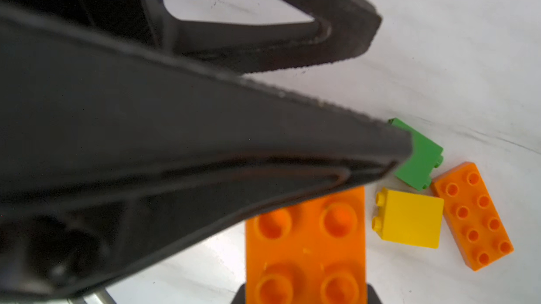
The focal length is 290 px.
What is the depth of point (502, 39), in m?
0.213
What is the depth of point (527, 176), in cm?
21.2
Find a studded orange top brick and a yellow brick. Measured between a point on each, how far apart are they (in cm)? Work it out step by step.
Studded orange top brick: at (304, 240), depth ≈ 7.8 cm
Yellow brick: at (409, 220), depth ≈ 19.4 cm
Gap in the image plane ≈ 7.4 cm
Depth gap = 19.4 - 7.8 = 11.6 cm
Straight-line distance = √(gap in the image plane² + depth gap²) = √(7.4² + 11.6²) = 13.8 cm
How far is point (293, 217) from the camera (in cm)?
7.9
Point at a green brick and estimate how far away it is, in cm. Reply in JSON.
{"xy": [426, 158], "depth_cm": 19.5}
